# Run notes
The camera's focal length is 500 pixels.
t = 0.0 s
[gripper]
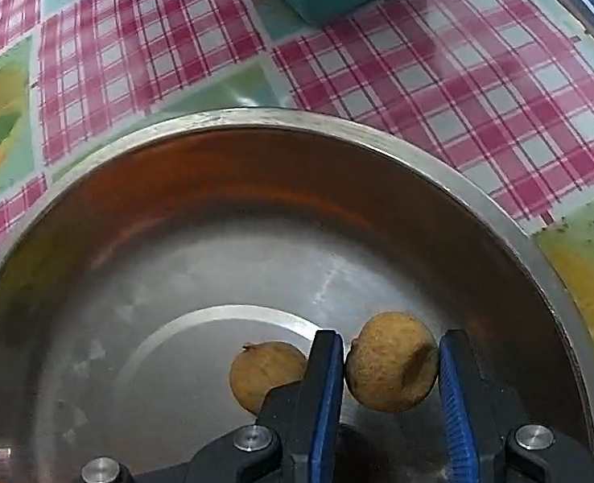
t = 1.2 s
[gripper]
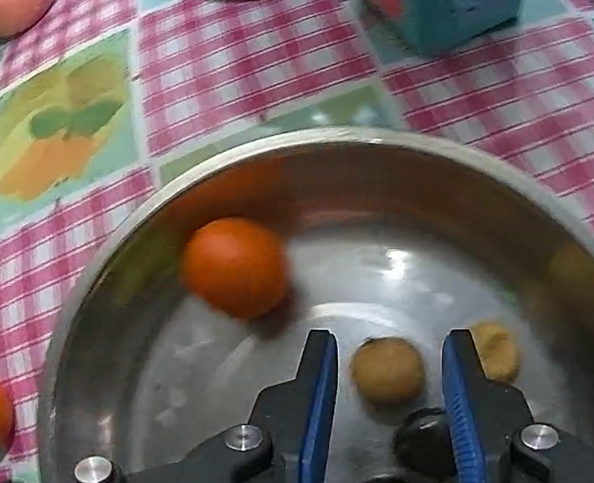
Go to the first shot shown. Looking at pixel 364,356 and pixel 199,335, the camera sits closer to pixel 364,356.
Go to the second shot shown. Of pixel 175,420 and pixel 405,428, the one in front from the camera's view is pixel 405,428.
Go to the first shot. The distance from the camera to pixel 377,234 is 16.4 centimeters.
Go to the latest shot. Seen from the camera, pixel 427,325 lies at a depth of 18.5 centimeters.
